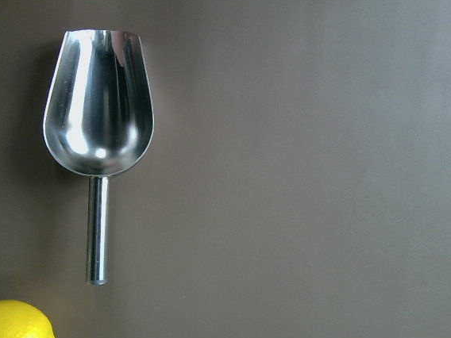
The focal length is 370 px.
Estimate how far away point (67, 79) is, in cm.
33.8
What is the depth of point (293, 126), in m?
0.383
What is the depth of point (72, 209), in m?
0.372
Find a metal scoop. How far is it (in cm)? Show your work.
Position in the image: (98, 106)
Endpoints: (46, 143), (134, 164)
Size in pixels = sqrt((134 - 46)**2 + (164 - 143)**2) = 90 px
Real size ~ 7.9 cm
Distance from the camera = focal length * real size / size in pixels = 370 * 7.9 / 90 = 32.5 cm
